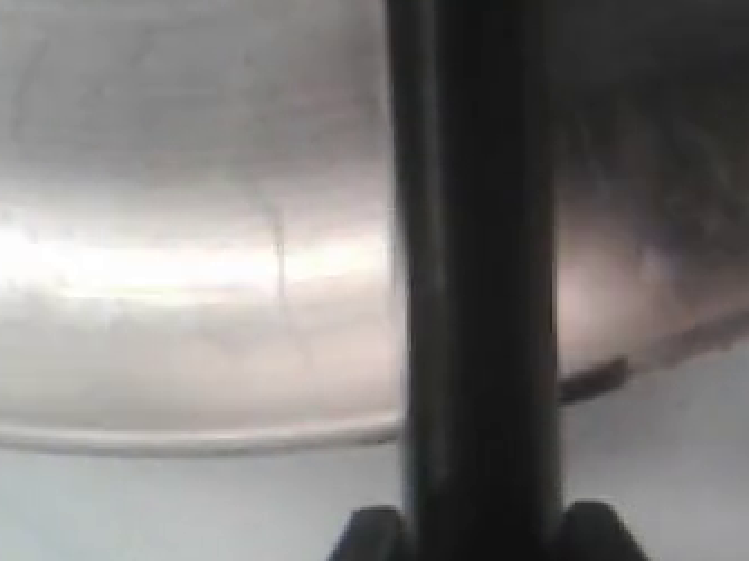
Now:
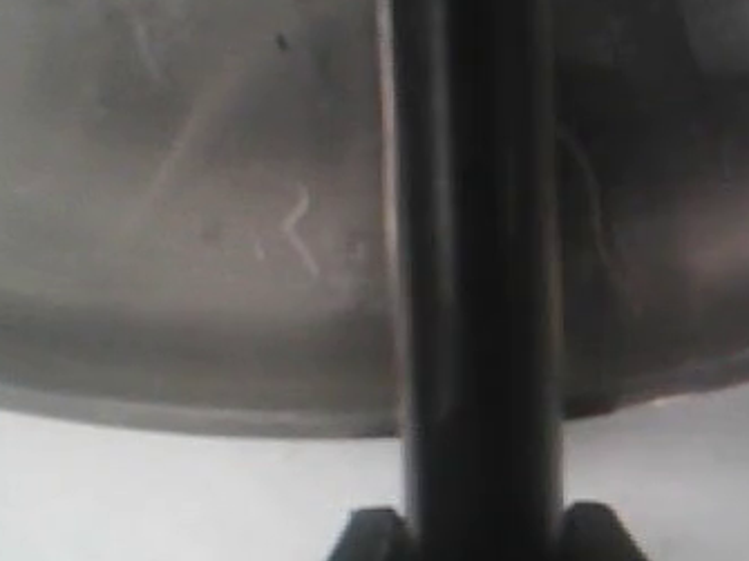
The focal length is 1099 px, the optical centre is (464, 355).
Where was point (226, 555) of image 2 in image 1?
out of view
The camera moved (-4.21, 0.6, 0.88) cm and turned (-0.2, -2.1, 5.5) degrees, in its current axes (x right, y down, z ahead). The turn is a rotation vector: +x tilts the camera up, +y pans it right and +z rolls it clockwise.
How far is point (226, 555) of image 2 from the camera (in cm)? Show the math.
Match in image 1: out of view, so can't triangulate
Estimated depth ≈ 15.6 cm
